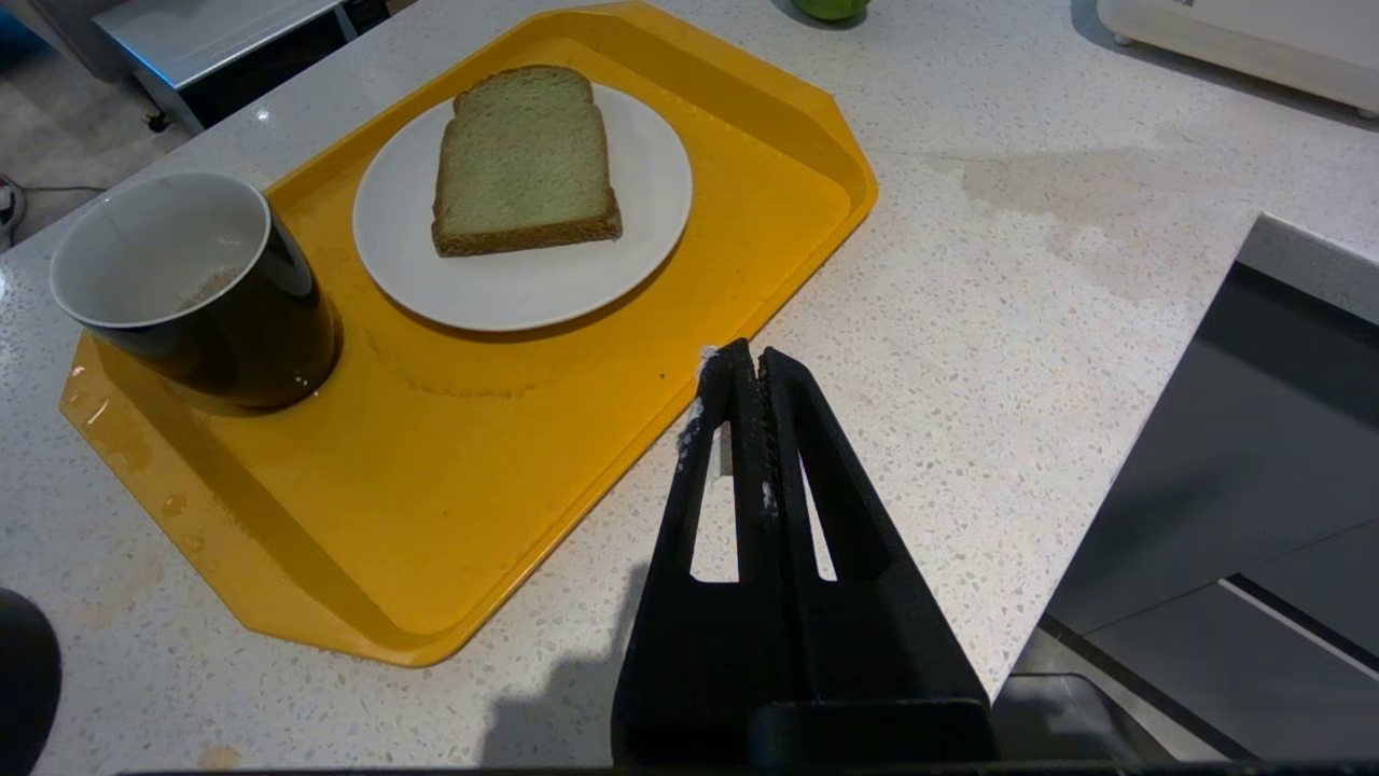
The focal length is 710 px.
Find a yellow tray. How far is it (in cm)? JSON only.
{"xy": [453, 539], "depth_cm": 33.7}
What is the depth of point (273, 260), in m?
0.312
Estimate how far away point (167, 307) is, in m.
0.342
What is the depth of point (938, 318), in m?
0.401
